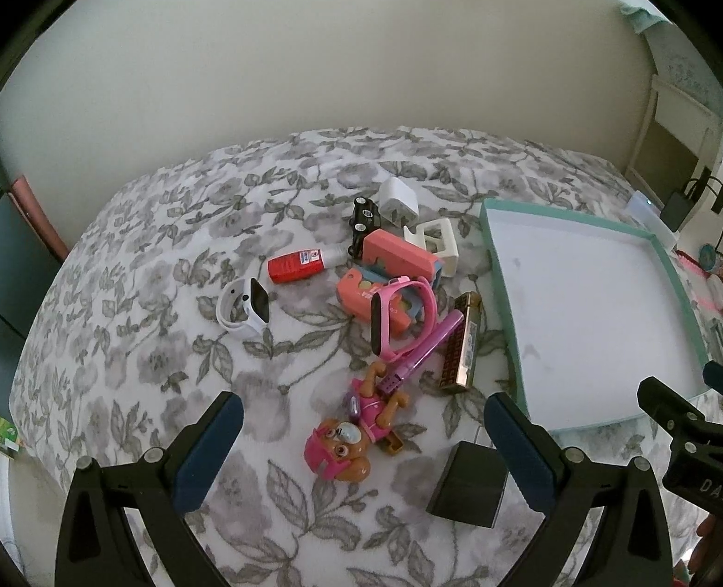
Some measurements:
Q: When you look at this photo, can you tell me which of the two, the red bottle at pixel (296, 266) or the purple pen at pixel (424, 349), is positioned farther away from the camera that took it?
A: The red bottle.
Q: When you look at this photo, can you tell me which of the two, the pink toy pup at pixel (352, 435) or the spot at pixel (191, 148), is positioned farther away from the camera that took it?
A: The spot at pixel (191, 148).
Q: When you look at this photo, can you tell me which of the two, the gold harmonica at pixel (463, 347) or the pink case at pixel (400, 256), is positioned farther away from the camera that took it?
A: The pink case.
Q: When you look at this photo, can you tell me which of the two, the white charger at pixel (398, 201) or the shallow teal tray at pixel (496, 254), is positioned farther away from the camera that took it?
A: The white charger.
Q: When you look at this photo, can you tell me which of the two, the black toy car at pixel (363, 219) or the white watch at pixel (245, 307), is positioned farther away from the camera that took it?
A: The black toy car.
